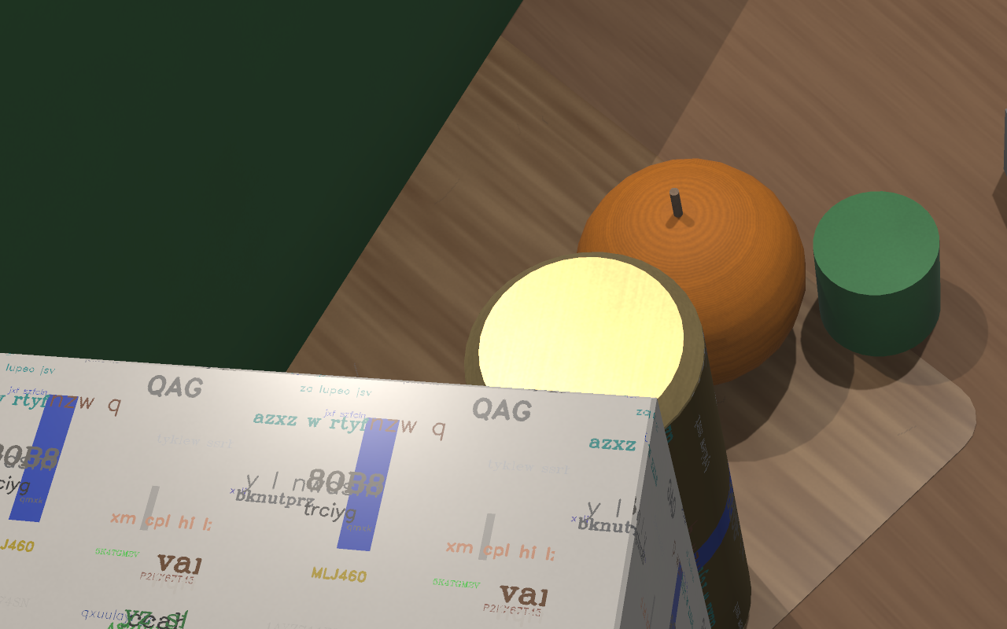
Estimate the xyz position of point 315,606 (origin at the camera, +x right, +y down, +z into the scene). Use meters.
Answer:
(-0.031, 0.049, 0.371)

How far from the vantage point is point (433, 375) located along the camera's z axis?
2.106 feet

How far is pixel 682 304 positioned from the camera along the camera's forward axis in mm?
483

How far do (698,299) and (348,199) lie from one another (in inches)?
4.88

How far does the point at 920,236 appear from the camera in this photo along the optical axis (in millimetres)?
600

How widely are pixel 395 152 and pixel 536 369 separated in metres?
0.203

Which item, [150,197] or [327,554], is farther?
[150,197]

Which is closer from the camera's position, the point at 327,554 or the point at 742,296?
the point at 327,554

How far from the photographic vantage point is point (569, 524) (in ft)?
1.218

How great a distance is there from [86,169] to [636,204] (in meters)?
0.149

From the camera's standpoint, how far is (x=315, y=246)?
0.642m

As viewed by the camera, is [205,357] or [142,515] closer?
[142,515]

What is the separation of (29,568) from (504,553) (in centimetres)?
8.4

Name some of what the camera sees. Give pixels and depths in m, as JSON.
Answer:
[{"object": "cylinder", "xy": [878, 273], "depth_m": 0.596}]

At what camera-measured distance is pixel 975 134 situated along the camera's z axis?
0.654 metres

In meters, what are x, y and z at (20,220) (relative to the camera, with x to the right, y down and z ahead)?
(-0.112, -0.022, 0.512)

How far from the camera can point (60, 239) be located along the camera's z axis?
52.9cm

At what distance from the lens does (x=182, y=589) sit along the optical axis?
0.378m
